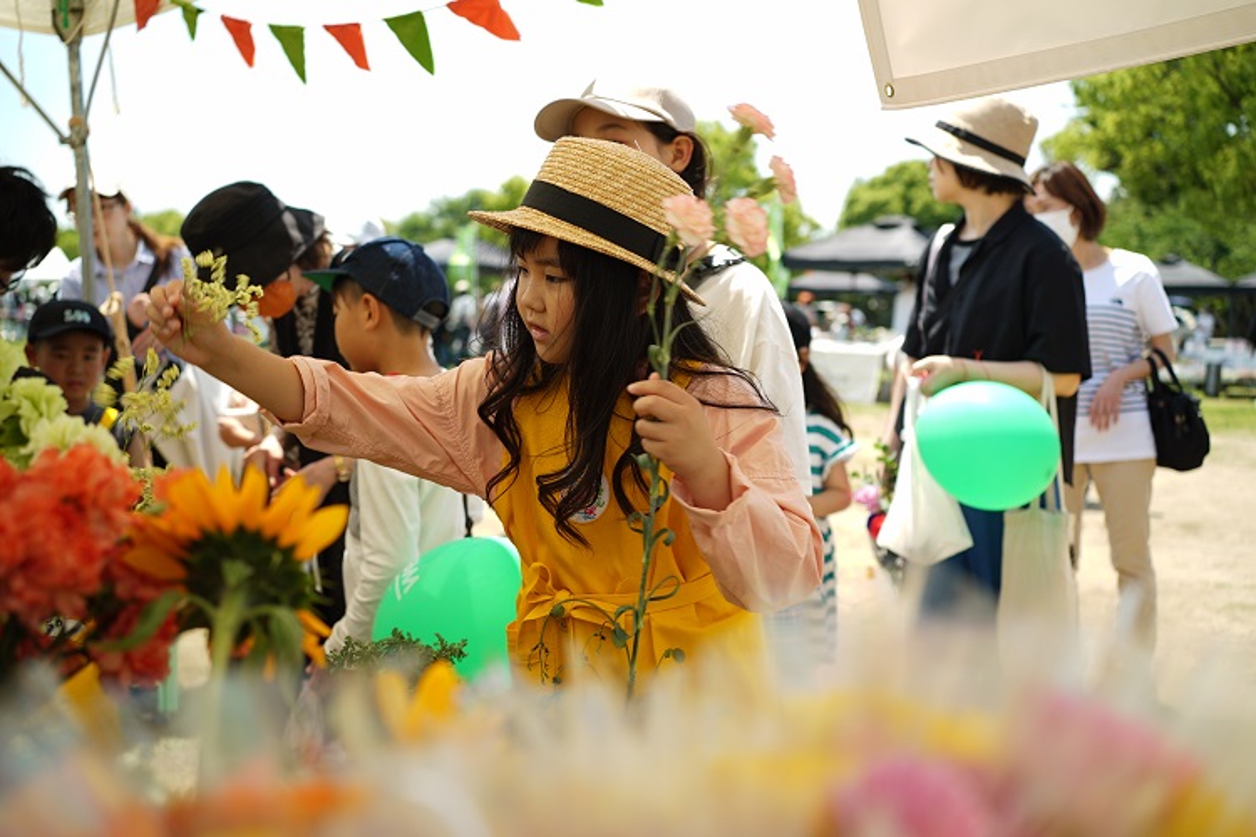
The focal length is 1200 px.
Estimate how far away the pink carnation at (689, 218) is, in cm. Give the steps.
Edges: (692, 195), (692, 248)
Physical size ≈ 6.4 cm
Size in the image = 248 − 195 = 53 px
Depth = focal length × physical size ÷ size in the image = 1200 × 6.4 ÷ 53 = 144.9 cm
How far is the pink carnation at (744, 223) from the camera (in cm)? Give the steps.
Edges: (748, 197), (748, 257)
Physical size ≈ 7.4 cm
Size in the image = 257 − 197 = 60 px
Depth = focal length × physical size ÷ size in the image = 1200 × 7.4 ÷ 60 = 148.0 cm
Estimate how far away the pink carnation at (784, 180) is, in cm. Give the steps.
Edges: (777, 155), (790, 203)
Physical size ≈ 6.5 cm
Size in the image = √((790 − 777)² + (203 − 155)²) = 50 px
Depth = focal length × physical size ÷ size in the image = 1200 × 6.5 ÷ 50 = 156.0 cm
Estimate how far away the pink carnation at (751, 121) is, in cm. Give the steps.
Edges: (729, 106), (773, 138)
Physical size ≈ 7.1 cm
Size in the image = √((773 − 729)² + (138 − 106)²) = 54 px
Depth = focal length × physical size ÷ size in the image = 1200 × 7.1 ÷ 54 = 157.8 cm
